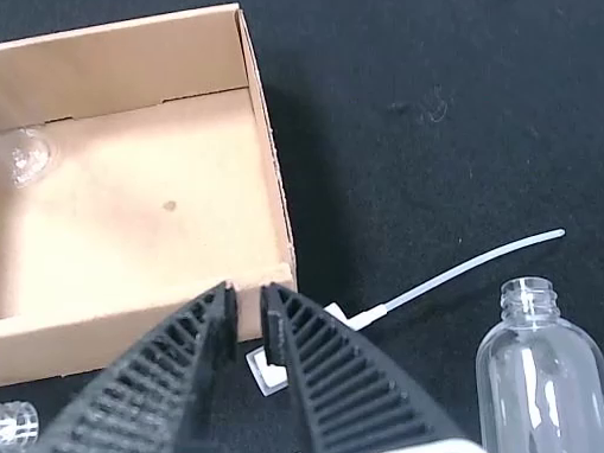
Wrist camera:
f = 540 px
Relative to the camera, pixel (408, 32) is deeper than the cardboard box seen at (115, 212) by 0.050 m.
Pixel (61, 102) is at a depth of 0.282 m.
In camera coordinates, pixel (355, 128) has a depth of 0.280 m.
